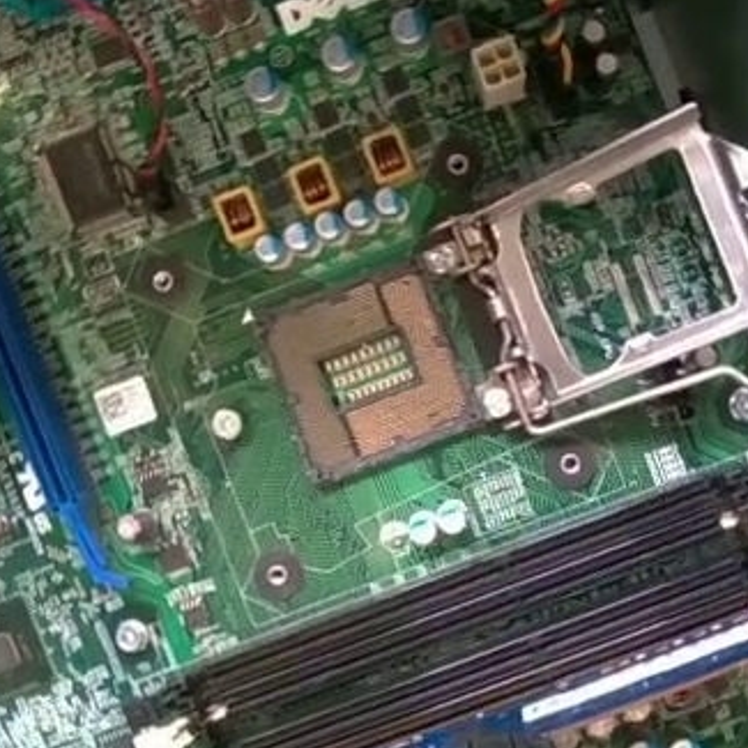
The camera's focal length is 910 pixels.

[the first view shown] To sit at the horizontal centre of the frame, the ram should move left.
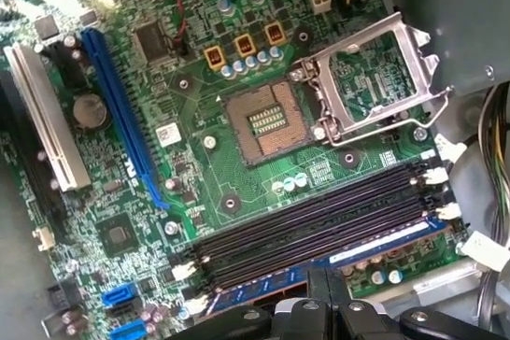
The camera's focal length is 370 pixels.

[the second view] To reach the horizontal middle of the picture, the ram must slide left.
